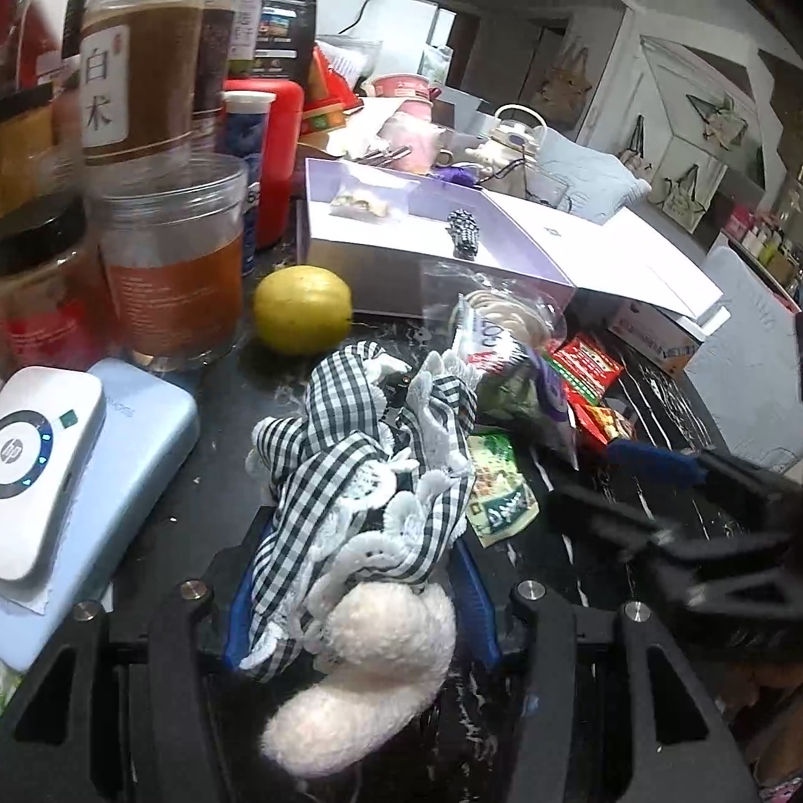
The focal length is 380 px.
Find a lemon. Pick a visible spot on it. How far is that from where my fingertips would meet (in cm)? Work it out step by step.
Where the fingertips would meet: pixel (357, 517), depth ≈ 13.1 cm
Lemon: pixel (301, 309), depth ≈ 19.7 cm
Forward = object depth - fingertip depth = 19.7 - 13.1 = 6.6 cm
Right of the fingertips ≈ -3.0 cm
Down from the fingertips ≈ -9.3 cm
Distance = √(forward² + right² + down²) = √(6.6² + (-3.0)² + (-9.3)²) = 11.8 cm
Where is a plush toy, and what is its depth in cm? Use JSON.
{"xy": [360, 488], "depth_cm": 7.6}
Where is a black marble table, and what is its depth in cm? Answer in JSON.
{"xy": [212, 495], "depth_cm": 16.8}
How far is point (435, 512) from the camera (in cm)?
7.6
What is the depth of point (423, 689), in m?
0.064
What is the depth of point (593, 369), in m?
0.283
